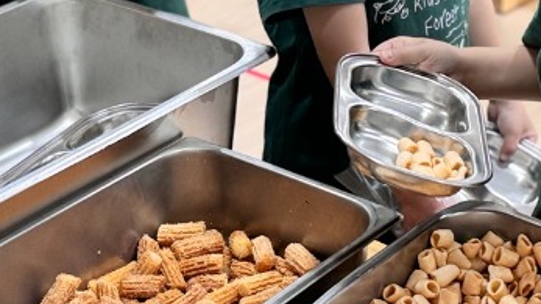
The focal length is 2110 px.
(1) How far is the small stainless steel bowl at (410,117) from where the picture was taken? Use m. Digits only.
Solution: 1.71
